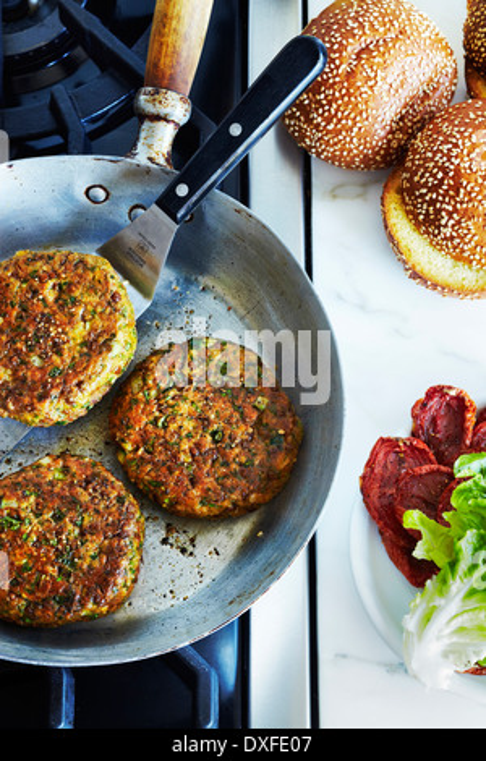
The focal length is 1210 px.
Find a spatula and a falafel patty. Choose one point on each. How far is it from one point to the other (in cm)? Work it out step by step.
Spatula: at (209, 169), depth ≈ 59.2 cm
Falafel patty: at (204, 429), depth ≈ 60.8 cm
Offset across the image ≈ 12.9 cm
Depth offset = 60.8 - 59.2 = 1.6 cm
Distance = √(offset across the image² + depth offset²) = √(12.9² + 1.6²) = 13.0 cm
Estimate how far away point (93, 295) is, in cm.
59.7
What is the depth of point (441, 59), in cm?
62.7
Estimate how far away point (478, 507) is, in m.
0.573
